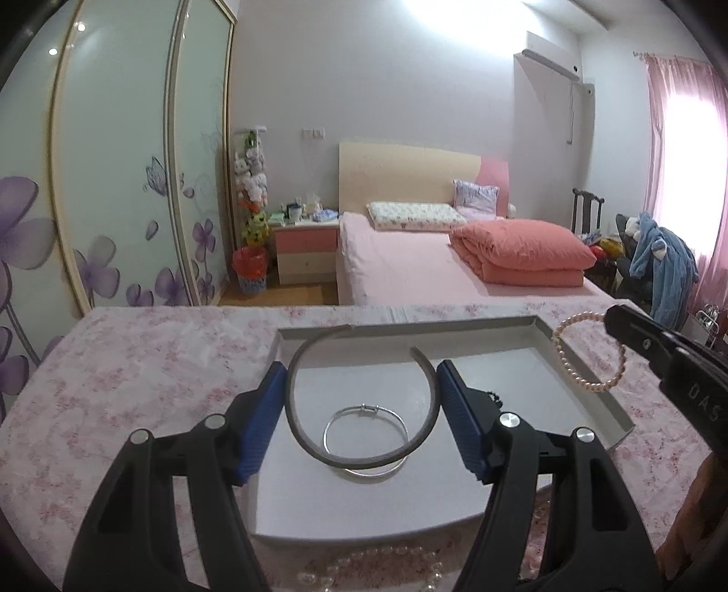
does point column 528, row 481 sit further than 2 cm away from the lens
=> yes
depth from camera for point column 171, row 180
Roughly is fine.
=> 109 cm
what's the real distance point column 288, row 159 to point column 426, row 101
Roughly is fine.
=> 119 cm
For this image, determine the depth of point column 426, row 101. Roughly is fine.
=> 180 cm
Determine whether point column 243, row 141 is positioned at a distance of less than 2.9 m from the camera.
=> yes
